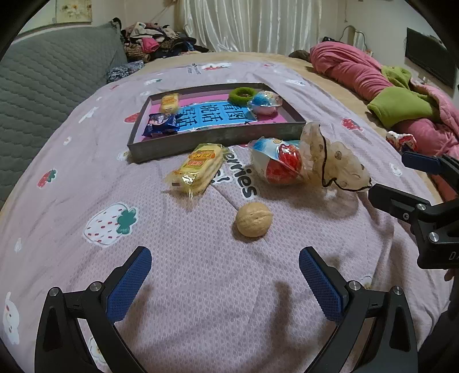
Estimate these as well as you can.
I'm curious how wide the walnut at column 254, row 219 is. (Unit: cm) Roughly is fine. Don't use digits.
Answer: Three centimetres.
Does the walnut at column 254, row 219 or the pink strawberry-print bedspread at column 200, row 301 sit farther from the camera?
Answer: The walnut.
